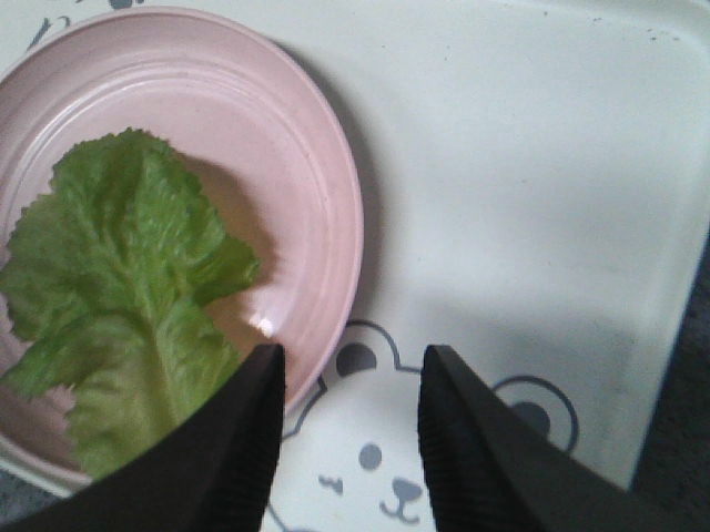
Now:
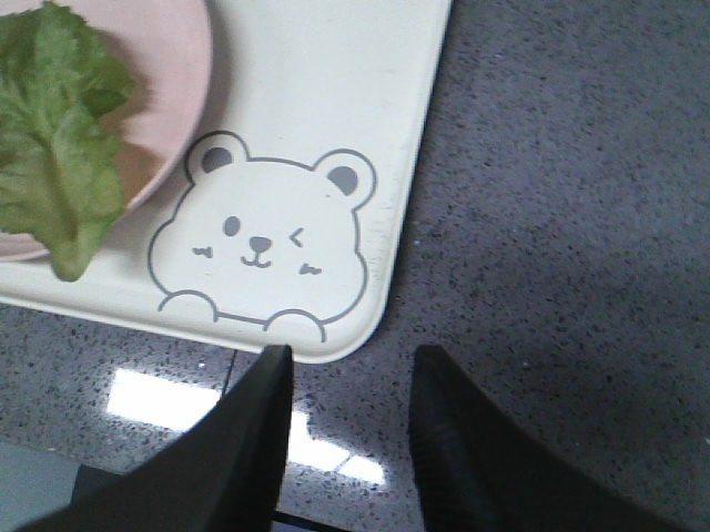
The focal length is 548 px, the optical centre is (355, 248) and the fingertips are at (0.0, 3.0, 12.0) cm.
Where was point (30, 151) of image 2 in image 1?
[129, 346]
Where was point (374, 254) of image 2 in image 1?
out of view
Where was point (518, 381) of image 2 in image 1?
out of view
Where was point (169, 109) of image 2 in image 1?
[300, 285]
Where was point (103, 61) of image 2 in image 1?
[222, 244]
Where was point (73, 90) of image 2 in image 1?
[183, 273]
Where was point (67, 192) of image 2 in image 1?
[171, 414]
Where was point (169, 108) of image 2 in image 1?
[300, 283]
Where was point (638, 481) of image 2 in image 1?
out of view
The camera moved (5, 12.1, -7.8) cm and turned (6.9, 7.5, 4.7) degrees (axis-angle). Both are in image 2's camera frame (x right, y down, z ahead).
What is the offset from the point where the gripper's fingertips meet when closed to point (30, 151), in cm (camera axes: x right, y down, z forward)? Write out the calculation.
Match in image 1: (129, 346)
Lens distortion: small
Without the rotation = (129, 346) rotated by (-6.9, -7.5, -4.7) degrees = (43, 449)
Disparity in y = 449 − 151 = 298 px
Pixels from centre = 449 − 248 = 201 px
Depth = (focal length × move down − pixels from centre × move ahead) ÷ disparity = (548 × 12.1 − 201 × (-7.8)) ÷ 298 = (6630.8 − (-1567.8)) ÷ 298 = 8198.6 ÷ 298 = 27.5 cm
Right of the camera = (x − centre x) × depth ÷ focal length = (30 − 355) × 27.5 ÷ 548 = -16.3 cm
Down from the camera = (y − centre y) × depth ÷ focal length = (151 − 248) × 27.5 ÷ 548 = -4.9 cm
From the fingertips = (right, down, depth) − fingertips = (-16.3, -4.9, 27.5) − (0.0, 3.0, 12.0) = (-16.3, -7.9, 15.5) cm
Between the fingers? no
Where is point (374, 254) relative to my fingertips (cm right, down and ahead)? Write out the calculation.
Match in image 1: out of view, so can't triangulate
Depth by eye ≈ 27.2 cm
Right of the camera = (x − centre x) × depth ÷ focal length = (374 − 355) × 27.2 ÷ 548 = 0.9 cm
Down from the camera = (y − centre y) × depth ÷ focal length = (254 − 248) × 27.2 ÷ 548 = 0.3 cm
From the fingertips = (right, down, depth) − fingertips = (0.9, 0.3, 27.2) − (0.0, 3.0, 12.0) = (0.9, -2.7, 15.2) cm
Between the fingers? no
